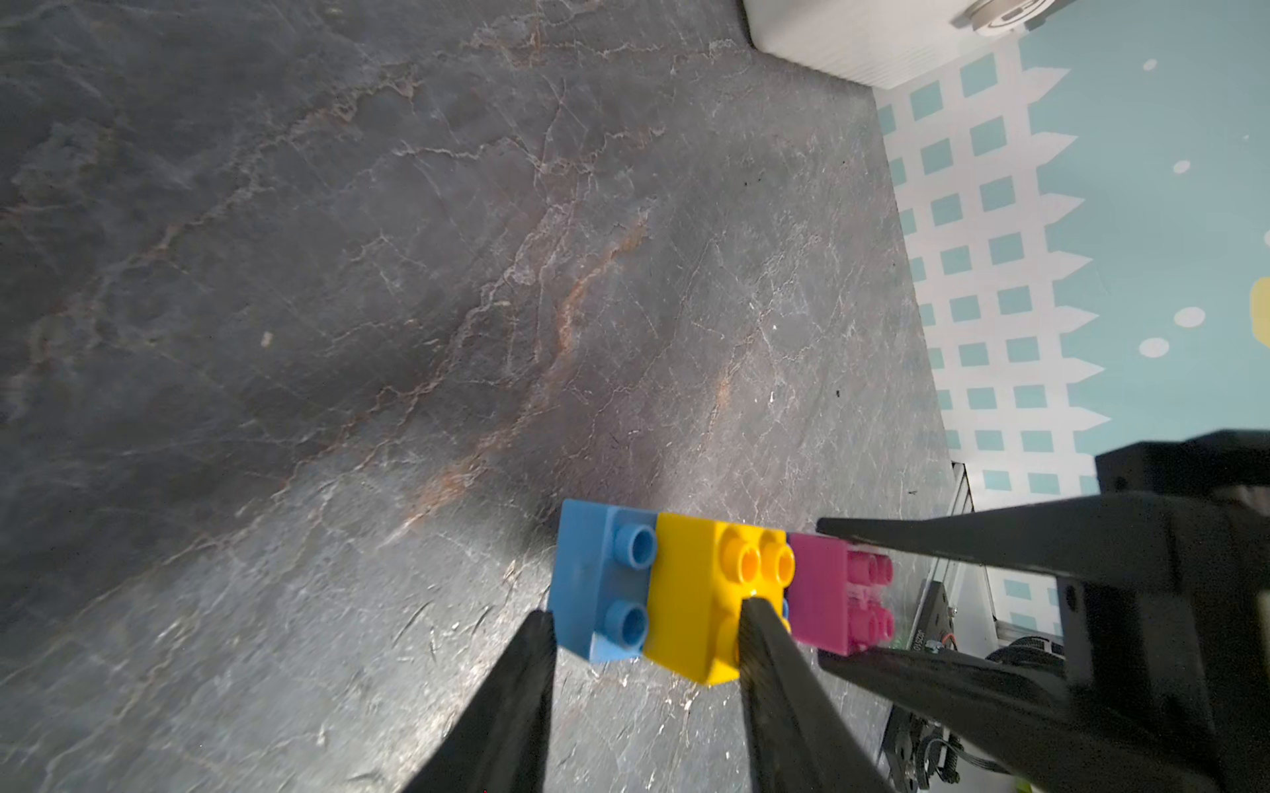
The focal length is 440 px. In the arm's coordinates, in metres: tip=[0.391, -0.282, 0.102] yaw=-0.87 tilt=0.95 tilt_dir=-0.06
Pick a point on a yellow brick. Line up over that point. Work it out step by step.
Yellow brick: pixel (693, 590)
Going straight down, the gripper lands at: (640, 636)
Offset right in the image ≈ 0.009 m
Offset up in the image ≈ 0.008 m
Image right, in the arm's axes = (cos(yaw), sin(yaw)) = (cos(-0.87), sin(-0.87)) = (0.645, -0.764)
Image up, in the arm's axes = (-sin(yaw), cos(yaw)) = (0.764, 0.645)
Move = offset right * image right + offset up * image up = 0.009 * (0.645, -0.764) + 0.008 * (0.764, 0.645) = (0.012, -0.002) m
Goal = tip + move = (0.391, -0.282) + (0.012, -0.002) = (0.403, -0.284) m
Length of the move = sqrt(0.012^2 + (-0.002)^2) = 0.012 m
Already lined up (within 0.02 m)? 0.012 < 0.02, so yes
